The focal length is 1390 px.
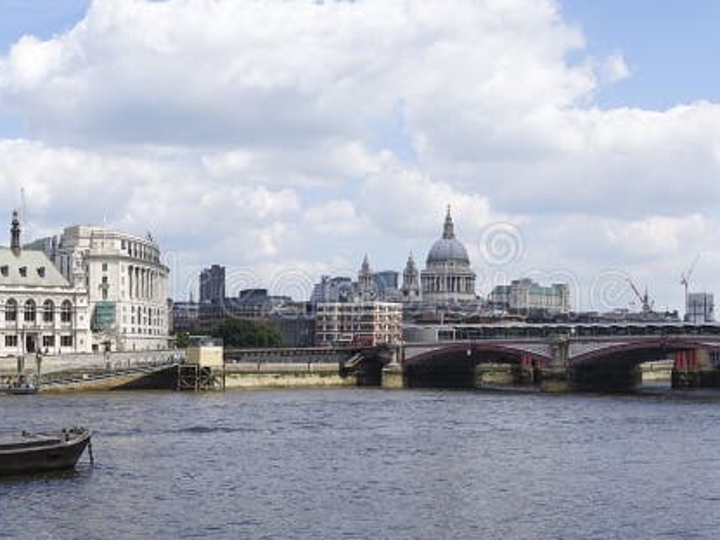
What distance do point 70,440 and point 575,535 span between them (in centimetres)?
3180

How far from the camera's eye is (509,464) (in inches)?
3098

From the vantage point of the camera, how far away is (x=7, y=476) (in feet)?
234

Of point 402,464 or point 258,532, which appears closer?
point 258,532

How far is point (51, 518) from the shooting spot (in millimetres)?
58384

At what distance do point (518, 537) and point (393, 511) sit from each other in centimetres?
822

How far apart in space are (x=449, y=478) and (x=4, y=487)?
22.2 meters

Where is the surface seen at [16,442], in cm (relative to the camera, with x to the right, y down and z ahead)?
(-1792, 899, 7313)

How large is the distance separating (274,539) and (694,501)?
20814 mm

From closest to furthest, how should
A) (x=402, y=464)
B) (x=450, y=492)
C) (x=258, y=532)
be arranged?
(x=258, y=532)
(x=450, y=492)
(x=402, y=464)

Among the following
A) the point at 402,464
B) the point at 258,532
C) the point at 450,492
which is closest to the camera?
the point at 258,532

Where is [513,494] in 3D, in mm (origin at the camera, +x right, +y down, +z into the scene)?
(7288, 10661, 66096)

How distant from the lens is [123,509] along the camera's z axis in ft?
200

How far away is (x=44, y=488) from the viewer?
67253 mm

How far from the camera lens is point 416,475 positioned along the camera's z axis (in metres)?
73.4

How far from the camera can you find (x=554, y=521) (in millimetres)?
57357

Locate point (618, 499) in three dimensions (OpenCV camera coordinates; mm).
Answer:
(11890, 10537, 63736)

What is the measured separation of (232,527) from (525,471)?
23.4m

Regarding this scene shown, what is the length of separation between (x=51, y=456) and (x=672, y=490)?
31.8 meters

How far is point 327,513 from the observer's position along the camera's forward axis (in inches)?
2364

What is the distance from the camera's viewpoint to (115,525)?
56.9 m

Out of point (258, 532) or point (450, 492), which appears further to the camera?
point (450, 492)
